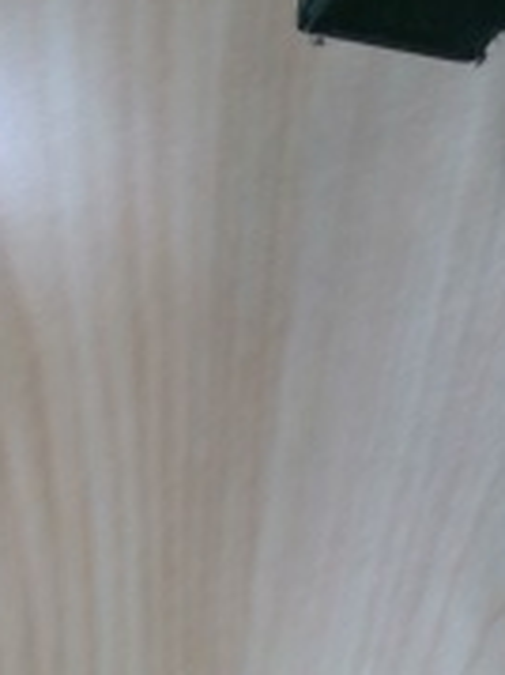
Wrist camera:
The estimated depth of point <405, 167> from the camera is thirteen centimetres.
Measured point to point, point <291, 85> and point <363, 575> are eight centimetres apart.
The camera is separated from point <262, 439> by fifteen centimetres.
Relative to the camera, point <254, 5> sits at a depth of fifteen centimetres.
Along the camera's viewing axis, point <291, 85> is fourteen centimetres out.
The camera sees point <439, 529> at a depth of thirteen centimetres.
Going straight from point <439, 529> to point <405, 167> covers six centimetres.
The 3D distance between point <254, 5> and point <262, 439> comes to seven centimetres.
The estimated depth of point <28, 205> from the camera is eighteen centimetres.
